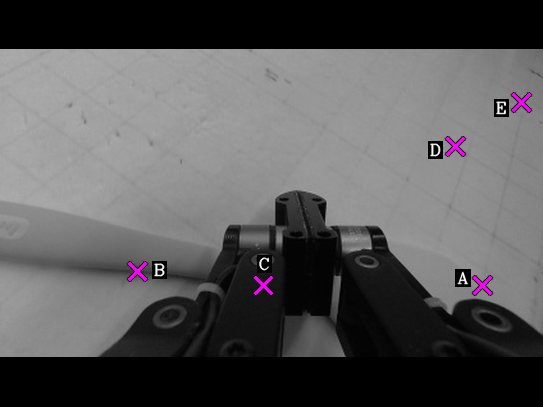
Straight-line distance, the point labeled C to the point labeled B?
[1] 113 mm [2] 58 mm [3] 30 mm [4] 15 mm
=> 2
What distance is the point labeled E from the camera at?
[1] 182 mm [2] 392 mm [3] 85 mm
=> 1
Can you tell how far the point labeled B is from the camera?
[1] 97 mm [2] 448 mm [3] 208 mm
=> 1
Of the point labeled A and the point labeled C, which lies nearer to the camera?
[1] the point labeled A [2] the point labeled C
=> 2
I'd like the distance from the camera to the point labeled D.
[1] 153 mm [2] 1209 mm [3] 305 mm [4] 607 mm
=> 1
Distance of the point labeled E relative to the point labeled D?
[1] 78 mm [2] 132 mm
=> 1
